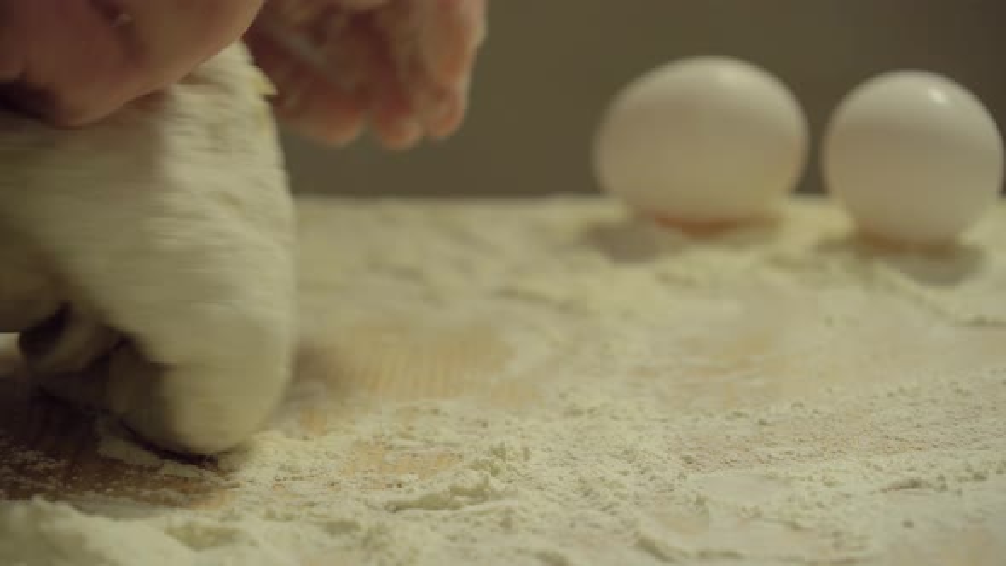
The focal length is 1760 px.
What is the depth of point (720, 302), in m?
0.396
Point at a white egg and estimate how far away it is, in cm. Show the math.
Location: (701, 142)
Endpoints: (594, 152), (807, 133)
Size in pixels = √((807 - 594)² + (152 - 133)²) = 214 px
Physical size ≈ 5.3 cm
Distance from the camera = focal length · physical size / size in pixels = 1760 · 5.3 / 214 = 43.6 cm
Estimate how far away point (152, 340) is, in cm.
30.0
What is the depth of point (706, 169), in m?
0.433
